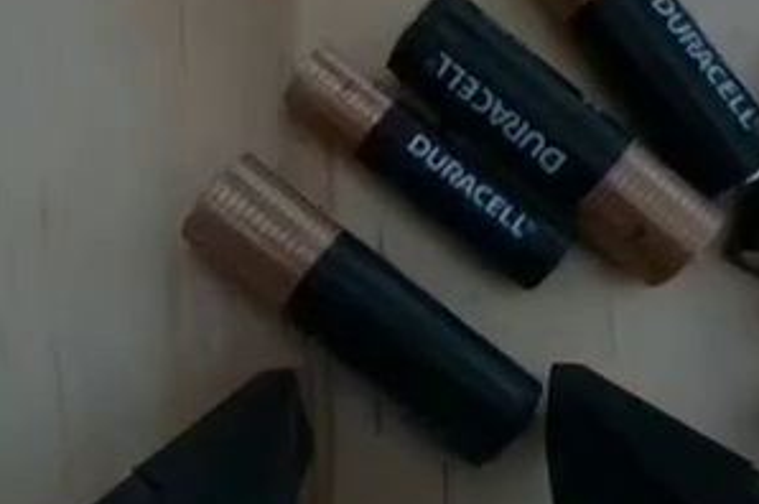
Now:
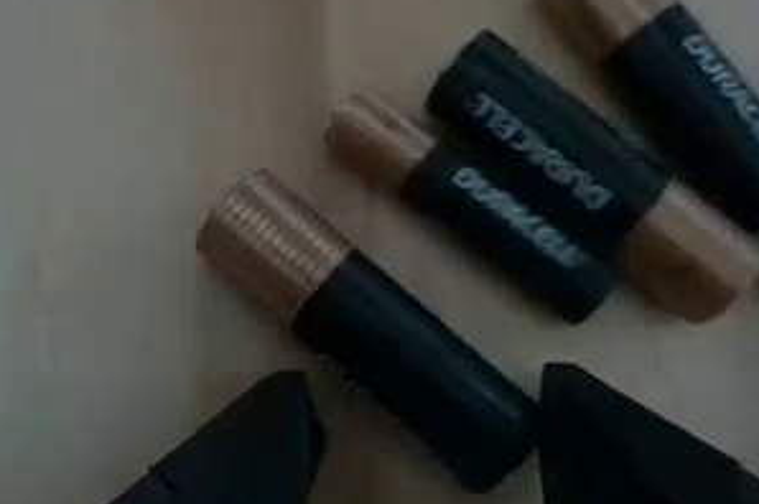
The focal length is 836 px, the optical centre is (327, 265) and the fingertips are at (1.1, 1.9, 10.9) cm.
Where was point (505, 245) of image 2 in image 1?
[463, 210]
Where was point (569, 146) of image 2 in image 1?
[529, 108]
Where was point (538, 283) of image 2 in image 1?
[494, 249]
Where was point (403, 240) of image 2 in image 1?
[364, 204]
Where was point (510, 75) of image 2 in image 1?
[474, 33]
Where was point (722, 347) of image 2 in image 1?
[678, 309]
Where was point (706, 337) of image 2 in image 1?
[662, 299]
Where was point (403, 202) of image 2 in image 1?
[360, 163]
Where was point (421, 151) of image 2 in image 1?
[380, 112]
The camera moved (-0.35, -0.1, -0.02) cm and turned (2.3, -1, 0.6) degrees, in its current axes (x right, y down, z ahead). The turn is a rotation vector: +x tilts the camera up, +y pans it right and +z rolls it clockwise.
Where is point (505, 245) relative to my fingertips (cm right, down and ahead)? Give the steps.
In image 1: (463, 210)
Lens distortion: small
With the camera's turn undone = (463, 210) rotated by (-2.3, 1, -0.6) degrees = (477, 242)
Disparity in x = 477 - 505 = -28 px
Pixels from centre = 477 - 327 = 150 px
Depth = (focal length * move right - pixels from centre * move ahead) / disparity = (836 * (-0.35) - 150 * (-0.02)) / (-28) = (-292.6 - (-3)) / (-28) = -289.6 / (-28) = 10.3 cm
Right of the camera = (x - centre x) * depth / focal length = (505 - 327) * 10.3 / 836 = 2.2 cm
Down from the camera = (y - centre y) * depth / focal length = (245 - 265) * 10.3 / 836 = -0.2 cm
Offset = (right, down, depth) - fingertips = (2.2, -0.2, 10.3) - (1.1, 1.9, 10.9) = (1.1, -2.1, -0.6) cm
Would the fingertips close on that exact spot? no
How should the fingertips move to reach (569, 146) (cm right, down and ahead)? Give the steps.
In image 1: (529, 108)
Lens distortion: small
With the camera's turn undone = (529, 108) rotated by (-2.3, 1, -0.6) degrees = (542, 140)
Disparity in x = 542 - 569 = -27 px
Pixels from centre = 542 - 327 = 215 px
Depth = (focal length * move right - pixels from centre * move ahead) / disparity = (836 * (-0.35) - 215 * (-0.02)) / (-27) = (-292.6 - (-4.3)) / (-27) = -288.3 / (-27) = 10.7 cm
Right of the camera = (x - centre x) * depth / focal length = (569 - 327) * 10.7 / 836 = 3.1 cm
Down from the camera = (y - centre y) * depth / focal length = (146 - 265) * 10.7 / 836 = -1.5 cm
Offset = (right, down, depth) - fingertips = (3.1, -1.5, 10.7) - (1.1, 1.9, 10.9) = (2.0, -3.4, -0.2) cm
Would the fingertips close on that exact spot? no
